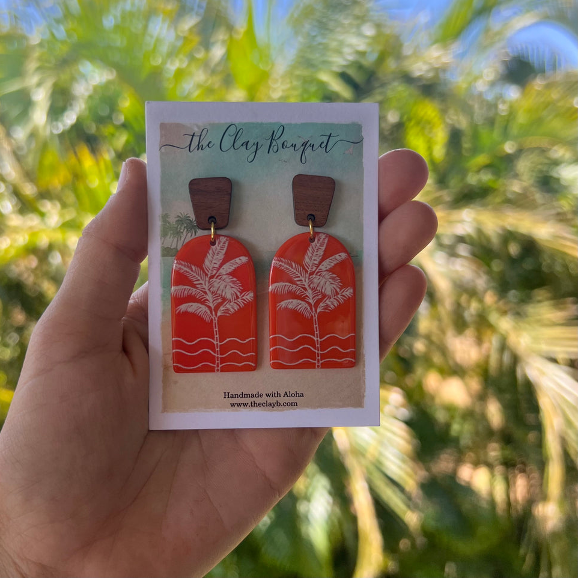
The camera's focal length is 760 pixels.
- For real, which is bigger: the white earring card at 289,303 or the orange arch earring at 312,289? Answer in JSON.
- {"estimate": "white earring card"}
- How wide is the white earring card at 289,303, for grasping purposes? Report lengths in inches. Answer in JSON.
- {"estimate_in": 2.5}
- Am I right that the earring pair at 289,289 is wider than 0.8 in? Answer in JSON.
- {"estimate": true}
- Give your best guess for how wide the brown wood bead at 210,201 is. Report lengths in inches. Answer in JSON.
- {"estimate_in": 0.4}
